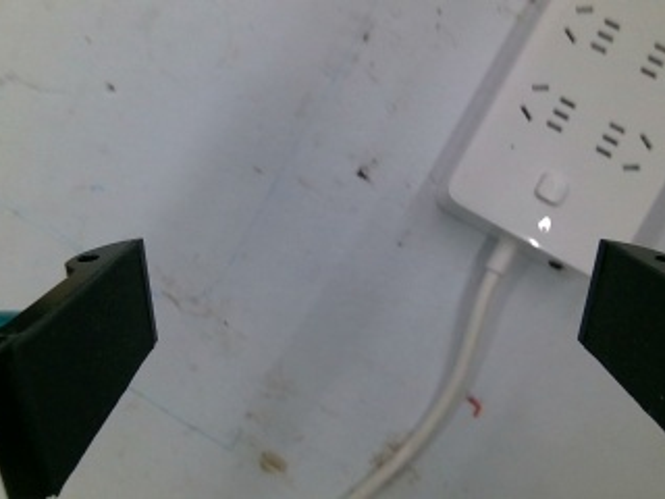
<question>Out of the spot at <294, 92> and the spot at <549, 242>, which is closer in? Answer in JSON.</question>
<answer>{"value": "spot at <549, 242>"}</answer>
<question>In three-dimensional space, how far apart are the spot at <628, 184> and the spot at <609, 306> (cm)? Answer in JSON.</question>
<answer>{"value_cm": 14}</answer>
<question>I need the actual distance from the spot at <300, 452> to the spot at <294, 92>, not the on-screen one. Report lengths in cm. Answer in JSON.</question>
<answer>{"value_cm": 20}</answer>
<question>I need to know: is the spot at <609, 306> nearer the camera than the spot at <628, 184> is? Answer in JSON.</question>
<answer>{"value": true}</answer>
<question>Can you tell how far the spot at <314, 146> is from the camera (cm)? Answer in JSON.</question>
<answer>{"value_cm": 25}</answer>
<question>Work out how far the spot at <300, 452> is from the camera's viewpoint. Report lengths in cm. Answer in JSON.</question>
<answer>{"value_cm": 24}</answer>
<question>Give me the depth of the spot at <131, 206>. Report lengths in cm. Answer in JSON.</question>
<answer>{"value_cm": 25}</answer>
